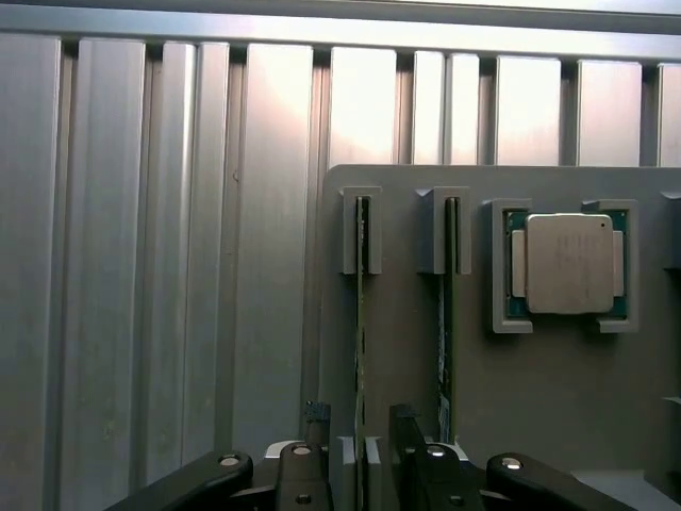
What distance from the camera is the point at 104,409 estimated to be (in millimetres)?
193

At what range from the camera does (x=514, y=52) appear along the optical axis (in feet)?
0.658

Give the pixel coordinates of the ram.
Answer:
(362, 309)

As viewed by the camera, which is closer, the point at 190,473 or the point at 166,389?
the point at 190,473

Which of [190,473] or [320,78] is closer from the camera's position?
[190,473]

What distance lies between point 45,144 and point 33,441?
0.139 m

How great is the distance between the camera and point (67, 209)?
0.639ft

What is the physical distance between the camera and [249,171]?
7.75 inches

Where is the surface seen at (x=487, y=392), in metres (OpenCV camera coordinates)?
(0.067, 0.060, 0.189)

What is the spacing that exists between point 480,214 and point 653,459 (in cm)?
13.9

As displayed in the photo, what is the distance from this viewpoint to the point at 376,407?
0.188 metres

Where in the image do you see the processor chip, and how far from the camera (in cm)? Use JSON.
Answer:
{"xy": [569, 263], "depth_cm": 17.7}

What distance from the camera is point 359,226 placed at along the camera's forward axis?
166mm

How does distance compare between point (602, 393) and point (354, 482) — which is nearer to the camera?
point (354, 482)

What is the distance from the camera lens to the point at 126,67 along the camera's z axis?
0.196 metres

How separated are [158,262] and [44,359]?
0.227 ft

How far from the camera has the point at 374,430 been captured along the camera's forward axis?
0.187m

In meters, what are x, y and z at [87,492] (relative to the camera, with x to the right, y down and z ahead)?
(-0.117, 0.108, 0.192)

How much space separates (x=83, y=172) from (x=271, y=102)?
9.5 centimetres
